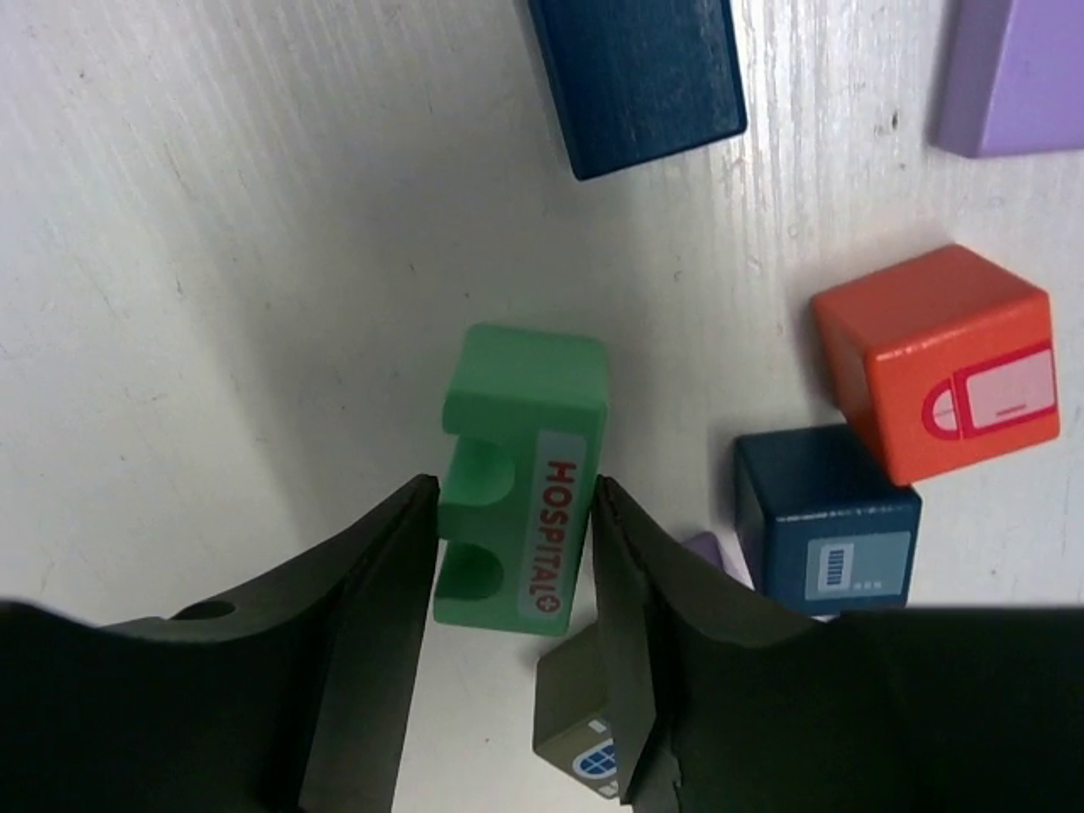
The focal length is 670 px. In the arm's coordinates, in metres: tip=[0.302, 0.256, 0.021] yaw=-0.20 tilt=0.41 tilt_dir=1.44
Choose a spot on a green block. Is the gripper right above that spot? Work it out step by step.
Green block: at (529, 393)
Going straight down, the gripper lands at: (514, 490)
Offset right in the image ≈ 0.004 m
Offset up in the image ≈ 0.031 m
Image right, in the arm's axes = (cos(yaw), sin(yaw)) = (cos(-0.20), sin(-0.20)) = (0.980, -0.199)
Image up, in the arm's axes = (-sin(yaw), cos(yaw)) = (0.199, 0.980)
Move = offset right · image right + offset up · image up = 0.004 · (0.980, -0.199) + 0.031 · (0.199, 0.980) = (0.010, 0.030) m
New position = tip + move = (0.302, 0.256) + (0.010, 0.030) = (0.312, 0.286) m
Length of the move = √(0.010² + 0.030²) = 0.032 m
Lined up (within 0.02 m)? 0.032 ≥ 0.02, so no
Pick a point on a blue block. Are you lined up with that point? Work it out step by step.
Blue block: at (646, 75)
Going straight down, the gripper lands at: (514, 490)
Offset right in the image ≈ 0.022 m
Offset up in the image ≈ 0.083 m
Image right, in the arm's axes = (cos(yaw), sin(yaw)) = (cos(-0.20), sin(-0.20)) = (0.980, -0.199)
Image up, in the arm's axes = (-sin(yaw), cos(yaw)) = (0.199, 0.980)
Move = offset right · image right + offset up · image up = 0.022 · (0.980, -0.199) + 0.083 · (0.199, 0.980) = (0.038, 0.077) m
New position = tip + move = (0.302, 0.256) + (0.038, 0.077) = (0.340, 0.333) m
Length of the move = √(0.038² + 0.077²) = 0.086 m
Lined up (within 0.02 m)? 0.086 ≥ 0.02, so no
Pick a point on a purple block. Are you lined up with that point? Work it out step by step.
Purple block: at (1013, 92)
Going straight down, the gripper lands at: (514, 490)
Offset right in the image ≈ 0.080 m
Offset up in the image ≈ 0.082 m
Image right, in the arm's axes = (cos(yaw), sin(yaw)) = (cos(-0.20), sin(-0.20)) = (0.980, -0.199)
Image up, in the arm's axes = (-sin(yaw), cos(yaw)) = (0.199, 0.980)
Move = offset right · image right + offset up · image up = 0.080 · (0.980, -0.199) + 0.082 · (0.199, 0.980) = (0.095, 0.064) m
New position = tip + move = (0.302, 0.256) + (0.095, 0.064) = (0.397, 0.320) m
Length of the move = √(0.095² + 0.064²) = 0.115 m
Lined up (within 0.02 m)? 0.115 ≥ 0.02, so no
